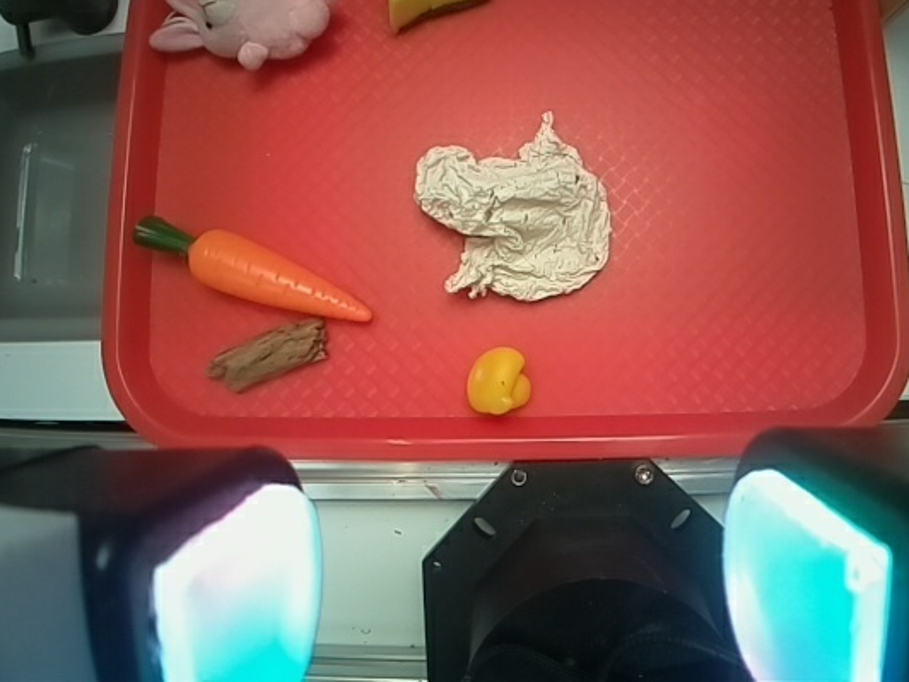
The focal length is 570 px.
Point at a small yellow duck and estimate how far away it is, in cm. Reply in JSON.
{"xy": [496, 383], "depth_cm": 26.4}
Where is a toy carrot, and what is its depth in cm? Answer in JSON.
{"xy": [265, 274], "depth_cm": 28.1}
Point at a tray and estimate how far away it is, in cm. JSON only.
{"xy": [873, 171], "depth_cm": 27.9}
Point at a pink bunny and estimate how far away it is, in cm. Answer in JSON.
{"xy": [246, 21], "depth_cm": 28.5}
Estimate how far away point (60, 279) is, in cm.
32.3
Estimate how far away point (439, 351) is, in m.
0.285
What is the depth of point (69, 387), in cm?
31.0
